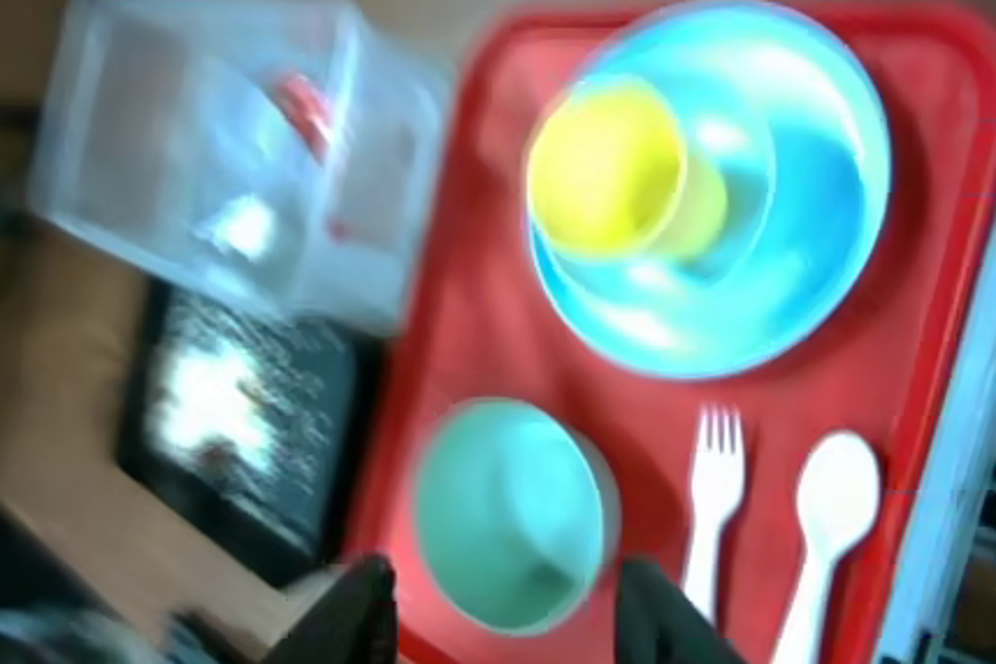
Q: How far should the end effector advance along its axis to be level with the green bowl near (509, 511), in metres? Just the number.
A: 0.282
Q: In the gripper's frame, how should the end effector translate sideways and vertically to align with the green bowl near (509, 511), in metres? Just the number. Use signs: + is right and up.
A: 0.002, -0.220
